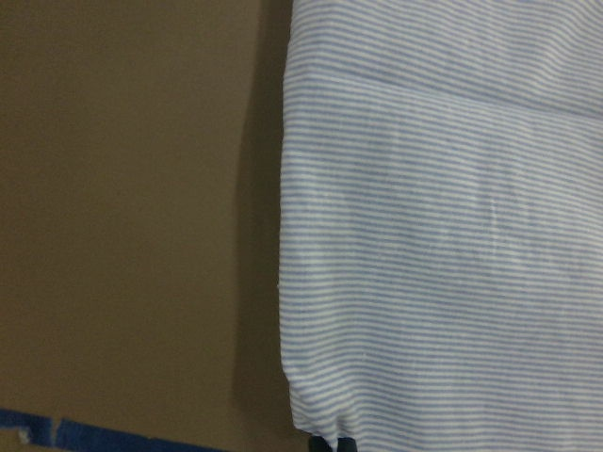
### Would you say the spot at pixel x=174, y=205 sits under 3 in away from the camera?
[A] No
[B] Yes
A

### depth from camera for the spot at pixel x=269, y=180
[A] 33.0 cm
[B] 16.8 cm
B

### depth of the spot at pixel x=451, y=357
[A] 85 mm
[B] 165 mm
B

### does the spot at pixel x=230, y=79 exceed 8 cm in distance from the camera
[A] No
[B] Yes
B

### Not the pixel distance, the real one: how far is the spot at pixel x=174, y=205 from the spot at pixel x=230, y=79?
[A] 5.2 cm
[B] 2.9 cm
A

